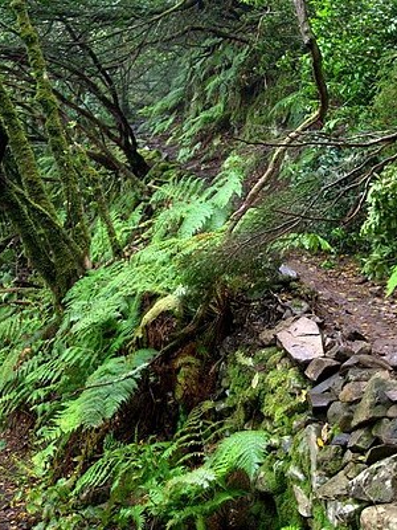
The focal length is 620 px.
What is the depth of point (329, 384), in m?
3.992
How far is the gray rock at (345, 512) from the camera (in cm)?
327.9
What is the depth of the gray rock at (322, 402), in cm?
395.5
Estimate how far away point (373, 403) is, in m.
3.512
